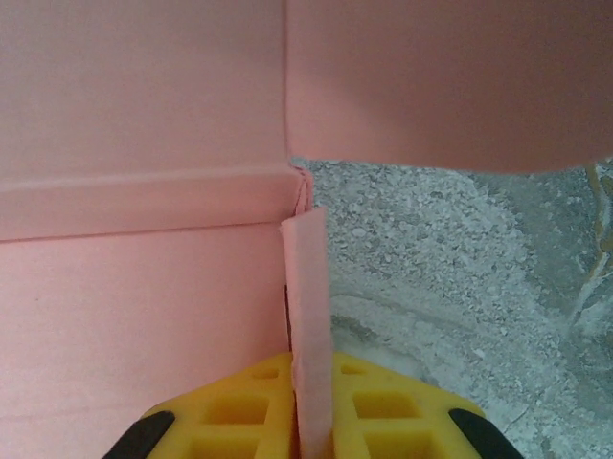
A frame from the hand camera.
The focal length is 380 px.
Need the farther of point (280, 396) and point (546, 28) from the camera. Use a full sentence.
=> Of point (280, 396) and point (546, 28), the one with the larger depth is point (546, 28).
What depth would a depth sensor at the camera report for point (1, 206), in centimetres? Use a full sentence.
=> Point (1, 206) appears at a camera distance of 8.6 centimetres.
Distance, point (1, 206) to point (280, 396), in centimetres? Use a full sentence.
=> Point (1, 206) and point (280, 396) are 7.7 centimetres apart.
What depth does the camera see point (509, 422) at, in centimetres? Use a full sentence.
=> From the viewpoint of this photo, point (509, 422) is 10.5 centimetres away.
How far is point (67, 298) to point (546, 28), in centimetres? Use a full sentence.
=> Taking depth into account, point (67, 298) and point (546, 28) are 14.4 centimetres apart.
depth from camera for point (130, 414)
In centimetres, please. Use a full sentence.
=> The photo places point (130, 414) at a depth of 9.1 centimetres.
